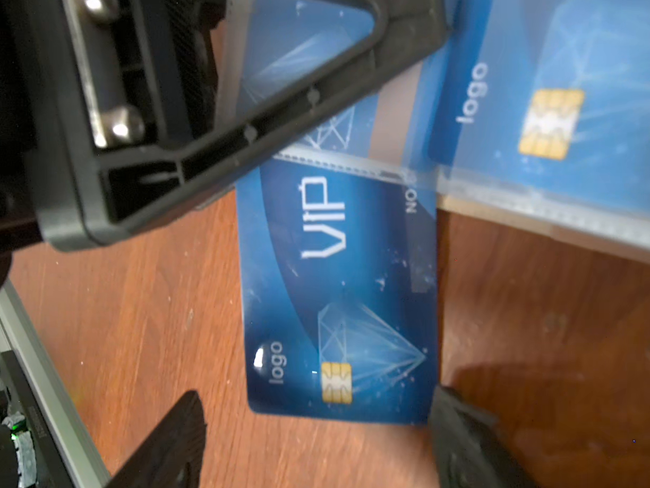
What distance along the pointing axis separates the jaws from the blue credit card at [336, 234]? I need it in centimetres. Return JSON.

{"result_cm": 2.4}

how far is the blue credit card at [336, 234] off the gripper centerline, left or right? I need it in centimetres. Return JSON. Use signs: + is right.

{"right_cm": 0.3}

